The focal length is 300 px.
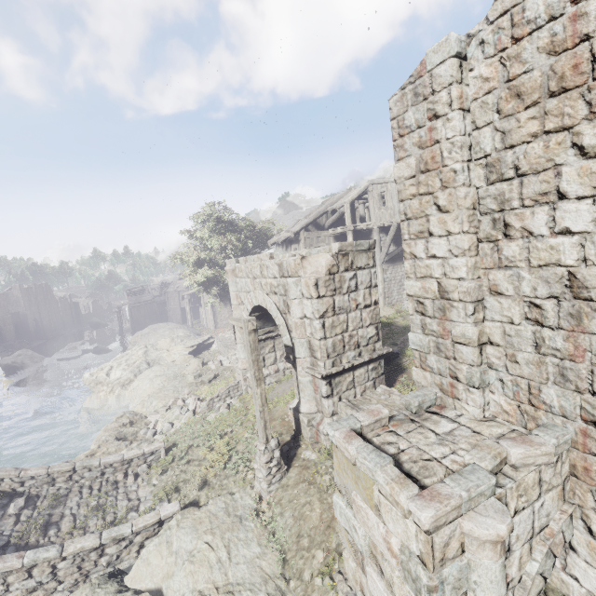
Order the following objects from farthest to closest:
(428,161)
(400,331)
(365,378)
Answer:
(400,331)
(365,378)
(428,161)

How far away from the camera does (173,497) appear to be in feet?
31.4

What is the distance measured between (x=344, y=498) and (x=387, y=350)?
19.6 ft

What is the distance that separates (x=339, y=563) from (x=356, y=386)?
453cm

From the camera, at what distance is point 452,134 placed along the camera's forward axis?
14.6 ft

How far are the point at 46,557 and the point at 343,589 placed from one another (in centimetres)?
697

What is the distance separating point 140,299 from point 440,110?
2668 inches

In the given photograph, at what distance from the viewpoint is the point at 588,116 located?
338 cm

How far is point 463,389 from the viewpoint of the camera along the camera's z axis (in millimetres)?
5117

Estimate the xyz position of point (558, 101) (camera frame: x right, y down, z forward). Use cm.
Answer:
(313, -236, 358)

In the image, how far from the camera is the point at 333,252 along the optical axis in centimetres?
892

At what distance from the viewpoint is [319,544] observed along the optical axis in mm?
6562

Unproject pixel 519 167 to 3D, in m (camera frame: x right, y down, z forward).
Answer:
(3.01, -1.78, 4.05)

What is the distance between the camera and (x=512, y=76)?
3.93 metres

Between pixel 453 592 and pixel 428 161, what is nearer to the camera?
pixel 453 592

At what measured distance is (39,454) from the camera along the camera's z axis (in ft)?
55.6

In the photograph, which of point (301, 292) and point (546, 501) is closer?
point (546, 501)

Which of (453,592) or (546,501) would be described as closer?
(453,592)

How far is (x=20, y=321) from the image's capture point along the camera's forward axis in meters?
65.3

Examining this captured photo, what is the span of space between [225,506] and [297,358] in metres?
4.57

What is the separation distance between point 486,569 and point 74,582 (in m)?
9.45

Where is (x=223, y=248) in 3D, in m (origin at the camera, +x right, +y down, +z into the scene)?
(-7.37, -4.96, 29.66)

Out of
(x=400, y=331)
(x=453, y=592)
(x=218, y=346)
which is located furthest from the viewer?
(x=218, y=346)
